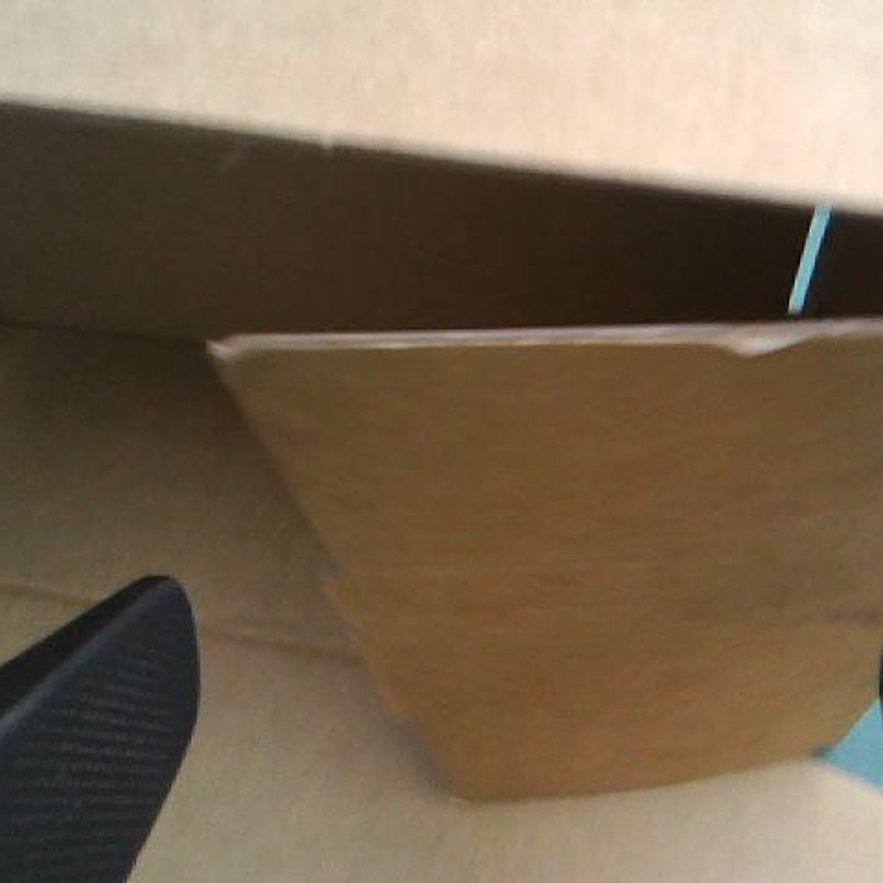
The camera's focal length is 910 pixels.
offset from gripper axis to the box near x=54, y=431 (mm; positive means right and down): (-160, 46)
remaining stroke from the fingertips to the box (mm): 181
